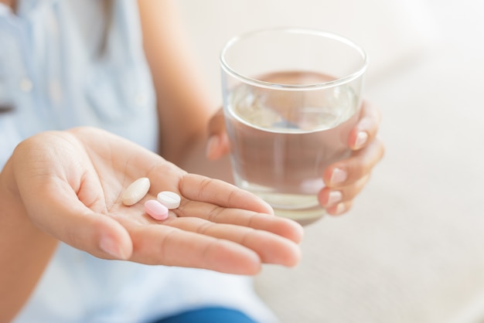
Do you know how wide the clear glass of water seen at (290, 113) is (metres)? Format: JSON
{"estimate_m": 0.074}
